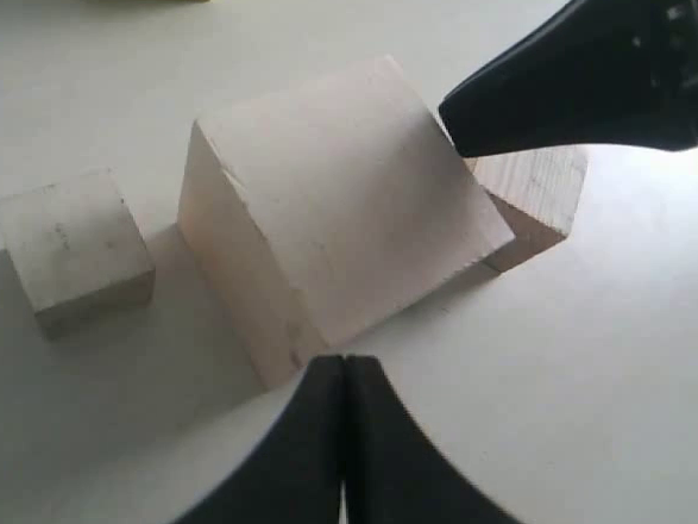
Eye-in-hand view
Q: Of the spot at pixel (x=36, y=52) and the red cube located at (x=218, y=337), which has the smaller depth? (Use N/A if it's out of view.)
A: N/A
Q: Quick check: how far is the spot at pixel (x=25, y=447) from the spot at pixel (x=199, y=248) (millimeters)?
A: 88 millimetres
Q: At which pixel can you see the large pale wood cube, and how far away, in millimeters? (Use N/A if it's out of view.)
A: (x=328, y=206), 176 millimetres
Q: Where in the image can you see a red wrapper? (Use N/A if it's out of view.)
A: N/A
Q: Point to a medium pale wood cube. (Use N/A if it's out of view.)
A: (x=536, y=199)
